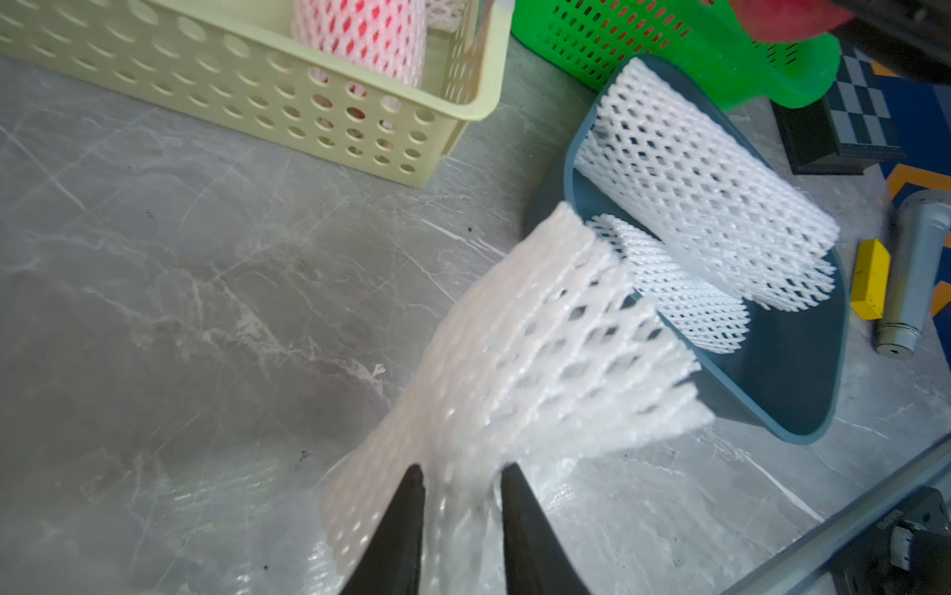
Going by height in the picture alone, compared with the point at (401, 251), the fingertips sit lower.
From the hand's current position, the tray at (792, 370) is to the right.
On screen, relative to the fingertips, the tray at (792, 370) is higher.
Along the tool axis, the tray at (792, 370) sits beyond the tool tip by 14.6 centimetres.
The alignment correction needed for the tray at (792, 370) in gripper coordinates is 25.9 centimetres to the right and 8.2 centimetres down.
